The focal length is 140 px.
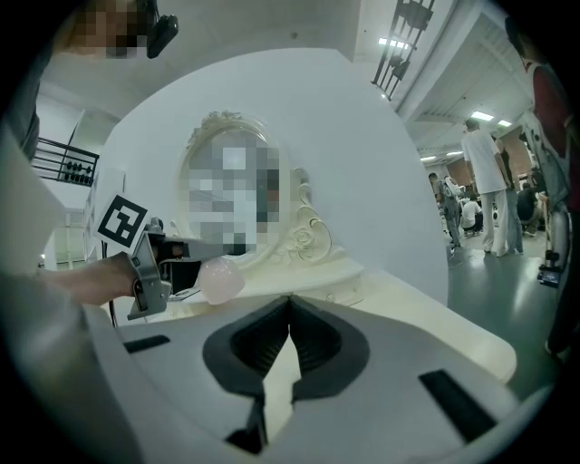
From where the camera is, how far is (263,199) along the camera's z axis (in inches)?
18.72

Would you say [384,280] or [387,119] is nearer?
[384,280]

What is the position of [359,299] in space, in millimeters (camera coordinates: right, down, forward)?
(170, 170, 293)

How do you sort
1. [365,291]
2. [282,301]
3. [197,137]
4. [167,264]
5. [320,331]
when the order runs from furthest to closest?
[197,137] → [365,291] → [167,264] → [282,301] → [320,331]

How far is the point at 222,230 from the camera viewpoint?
0.500 meters

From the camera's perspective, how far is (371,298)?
0.952ft

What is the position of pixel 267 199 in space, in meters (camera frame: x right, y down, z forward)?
(-0.079, -0.107, 0.472)

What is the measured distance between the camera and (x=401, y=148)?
0.408m

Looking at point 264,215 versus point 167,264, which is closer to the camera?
point 167,264

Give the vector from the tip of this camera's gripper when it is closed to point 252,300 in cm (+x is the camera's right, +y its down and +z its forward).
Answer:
(-9.6, 13.9, 23.5)

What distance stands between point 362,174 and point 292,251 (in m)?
0.361

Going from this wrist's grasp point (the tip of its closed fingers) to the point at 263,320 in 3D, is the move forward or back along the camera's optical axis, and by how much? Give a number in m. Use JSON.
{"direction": "back", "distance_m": 0.033}

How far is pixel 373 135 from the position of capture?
423 mm

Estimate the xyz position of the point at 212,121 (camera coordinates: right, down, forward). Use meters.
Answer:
(-0.345, -0.483, 0.465)

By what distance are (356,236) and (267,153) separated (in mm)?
437

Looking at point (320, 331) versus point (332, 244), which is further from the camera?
point (332, 244)

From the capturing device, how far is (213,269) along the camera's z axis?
0.173 m

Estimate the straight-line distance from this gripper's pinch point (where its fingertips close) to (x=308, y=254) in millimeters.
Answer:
322

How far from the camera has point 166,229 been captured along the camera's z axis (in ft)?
1.672

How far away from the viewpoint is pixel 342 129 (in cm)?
43.5

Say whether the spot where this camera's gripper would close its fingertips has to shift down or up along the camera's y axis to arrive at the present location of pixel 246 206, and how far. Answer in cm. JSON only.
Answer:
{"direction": "up", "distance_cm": 14.2}

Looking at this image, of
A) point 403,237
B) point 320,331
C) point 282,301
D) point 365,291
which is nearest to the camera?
point 320,331

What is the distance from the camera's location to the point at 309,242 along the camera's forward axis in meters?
0.406

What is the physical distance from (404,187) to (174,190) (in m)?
0.956

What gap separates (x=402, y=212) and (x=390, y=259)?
0.174 m

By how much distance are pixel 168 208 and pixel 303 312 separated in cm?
73.3

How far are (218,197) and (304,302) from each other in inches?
21.42
